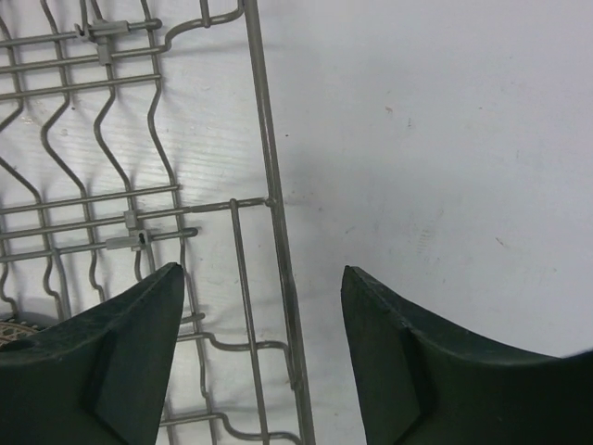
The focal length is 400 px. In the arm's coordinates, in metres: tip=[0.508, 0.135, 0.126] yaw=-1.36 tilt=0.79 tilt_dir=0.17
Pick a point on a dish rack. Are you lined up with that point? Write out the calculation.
Dish rack: at (25, 226)
Going straight down, the gripper lands at: (255, 234)
Gap right in the picture: about -0.148 m
Gap up in the picture: about 0.005 m
Picture right, in the arm's axes = (cos(yaw), sin(yaw)) = (cos(-1.36), sin(-1.36)) = (0.209, -0.978)
Picture up, in the arm's axes = (-sin(yaw), cos(yaw)) = (0.978, 0.209)
Move = gap right * picture right + gap up * picture up = -0.148 * (0.209, -0.978) + 0.005 * (0.978, 0.209) = (-0.026, 0.146) m
Target = tip + move = (0.508, 0.135) + (-0.026, 0.146) = (0.482, 0.281) m
Distance to move = sqrt((-0.026)^2 + 0.146^2) = 0.148 m
Lined up (within 0.02 m)? 0.148 >= 0.02, so no
